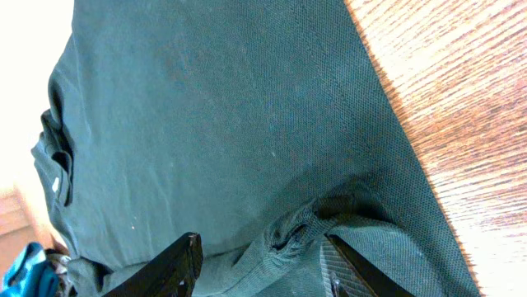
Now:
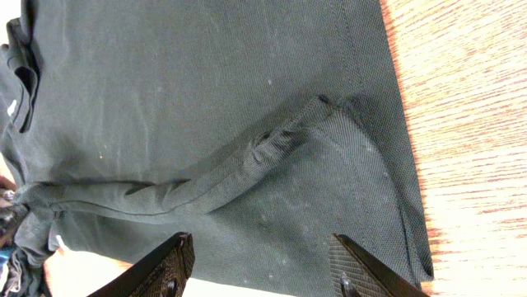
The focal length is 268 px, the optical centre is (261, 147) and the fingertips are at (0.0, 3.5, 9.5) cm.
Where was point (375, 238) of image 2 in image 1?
out of view
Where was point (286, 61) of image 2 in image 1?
[285, 132]
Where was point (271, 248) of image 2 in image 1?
out of view
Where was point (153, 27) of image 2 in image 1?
[156, 108]
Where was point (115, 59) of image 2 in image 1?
[130, 138]
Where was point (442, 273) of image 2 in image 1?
out of view
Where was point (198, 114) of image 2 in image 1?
[211, 186]
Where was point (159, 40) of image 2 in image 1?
[163, 119]
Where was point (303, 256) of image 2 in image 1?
out of view
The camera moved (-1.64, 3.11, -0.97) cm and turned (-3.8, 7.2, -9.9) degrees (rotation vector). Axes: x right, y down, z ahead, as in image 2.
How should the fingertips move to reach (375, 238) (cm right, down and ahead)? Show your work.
Same point in image 1: out of view, so can't triangulate
Depth ≈ 14.1 cm
Right of the camera = (x − centre x) × depth ÷ focal length = (375 − 261) × 14.1 ÷ 268 = 6.0 cm
Down from the camera = (y − centre y) × depth ÷ focal length = (238 − 147) × 14.1 ÷ 268 = 4.8 cm
Offset = (right, down, depth) − fingertips = (6.0, 4.8, 14.1) − (0.0, 3.5, 9.5) = (6.0, 1.3, 4.6) cm
Between the fingers? no
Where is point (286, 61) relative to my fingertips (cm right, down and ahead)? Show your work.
Same point in image 1: (285, 132)
Lens distortion: small
Without the rotation = (285, 132) rotated by (3.8, -7.2, 9.9) degrees = (255, 116)
Shift in y = 116 − 61 = 55 px
Pixels from centre = 116 − 147 = -31 px
Depth = (focal length × move down − pixels from centre × move ahead) ÷ shift = (268 × 3.11 − (-31) × (-0.97)) ÷ 55 = (833.48 − 30.07) ÷ 55 = 803.41 ÷ 55 = 14.6 cm
Right of the camera = (x − centre x) × depth ÷ focal length = (286 − 261) × 14.6 ÷ 268 = 1.4 cm
Down from the camera = (y − centre y) × depth ÷ focal length = (61 − 147) × 14.6 ÷ 268 = -4.7 cm
Offset = (right, down, depth) − fingertips = (1.4, -4.7, 14.6) − (0.0, 3.5, 9.5) = (1.4, -8.2, 5.1) cm
Between the fingers? no
